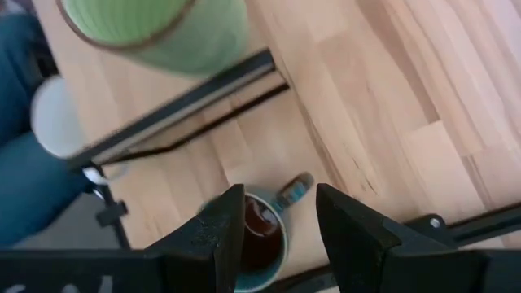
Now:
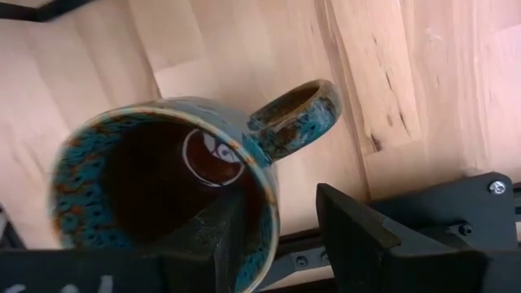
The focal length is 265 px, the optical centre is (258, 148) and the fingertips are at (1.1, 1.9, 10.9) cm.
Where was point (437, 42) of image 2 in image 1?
[379, 142]
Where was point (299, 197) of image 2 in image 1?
[310, 246]
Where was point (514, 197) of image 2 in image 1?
[450, 230]
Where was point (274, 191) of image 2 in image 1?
[286, 226]
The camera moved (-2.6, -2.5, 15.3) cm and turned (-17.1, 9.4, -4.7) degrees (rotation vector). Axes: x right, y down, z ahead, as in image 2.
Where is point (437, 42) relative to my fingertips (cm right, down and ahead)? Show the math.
Match in image 1: (379, 142)
Lens distortion: small
Corrected for the turn = (379, 142) rotated by (17.1, -9.4, 4.7) degrees = (337, 71)
Disparity in x = 337 - 437 = -100 px
Pixels from centre = 337 - 258 = 79 px
Depth = (focal length * move right - pixels from centre * move ahead) / disparity = (265 * (-2.6) - 79 * 15.3) / (-100) = (-689 - 1208.7) / (-100) = -1897.7 / (-100) = 19.0 cm
Right of the camera: about 13.0 cm
Down from the camera: about -7.7 cm
Offset = (right, down, depth) - fingertips = (13.0, -7.7, 19.0) - (1.1, 1.9, 10.9) = (11.9, -9.6, 8.1) cm
Would closing now pinch that exact spot? no
